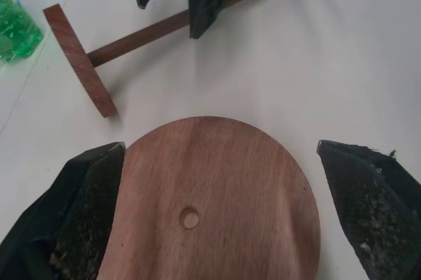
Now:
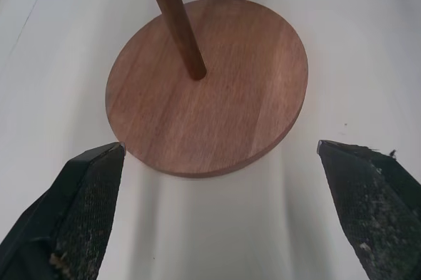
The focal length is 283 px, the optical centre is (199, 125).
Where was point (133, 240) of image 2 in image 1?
out of view
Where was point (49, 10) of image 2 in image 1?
[27, 117]
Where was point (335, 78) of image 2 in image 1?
hidden
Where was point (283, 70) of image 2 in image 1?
[290, 213]
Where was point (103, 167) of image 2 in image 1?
on the gripper
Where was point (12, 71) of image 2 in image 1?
out of view
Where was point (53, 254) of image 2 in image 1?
on the gripper
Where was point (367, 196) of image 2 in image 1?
on the gripper
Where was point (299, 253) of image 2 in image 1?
out of view
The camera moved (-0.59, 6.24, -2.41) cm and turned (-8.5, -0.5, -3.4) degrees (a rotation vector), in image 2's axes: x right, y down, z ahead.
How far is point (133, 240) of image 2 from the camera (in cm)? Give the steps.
Match in image 1: out of view, so can't triangulate
Depth by eye: about 17.0 cm
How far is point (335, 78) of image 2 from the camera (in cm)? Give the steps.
Match in image 1: hidden, so can't triangulate
Depth by eye: about 18.0 cm
